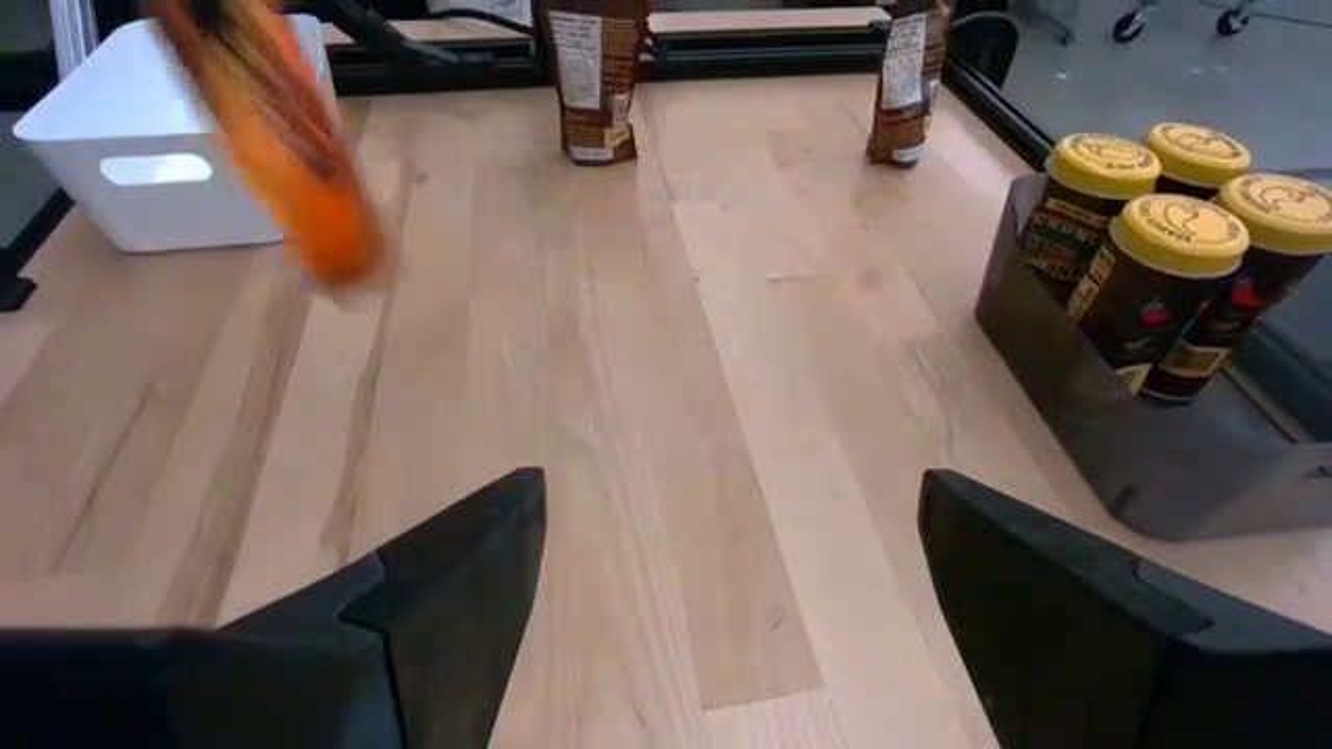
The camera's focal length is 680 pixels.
Q1. Which way should I slide the picture under the crop box to centre the yellow lid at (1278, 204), right or left? Format: JSON
A1. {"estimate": "left"}

Q2. Of the two upright gridlines in a rule-of-thirds overlay, which one, right or left, is more distant from the yellow-lidded jar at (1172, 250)? Format: JSON
A2. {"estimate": "left"}

